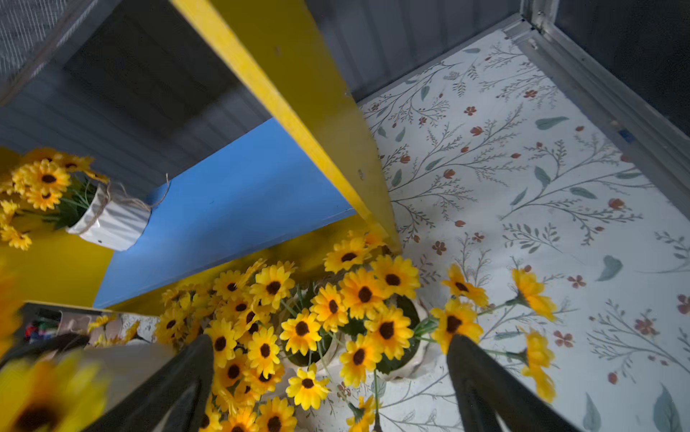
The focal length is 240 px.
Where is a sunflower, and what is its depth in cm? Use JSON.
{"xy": [307, 390], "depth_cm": 20.9}
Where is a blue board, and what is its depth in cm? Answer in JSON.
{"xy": [255, 197], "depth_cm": 31.6}
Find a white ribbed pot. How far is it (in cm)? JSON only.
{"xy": [111, 225], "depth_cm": 40.5}
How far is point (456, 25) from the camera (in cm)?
44.0
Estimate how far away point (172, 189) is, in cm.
44.4
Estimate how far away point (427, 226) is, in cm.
33.7
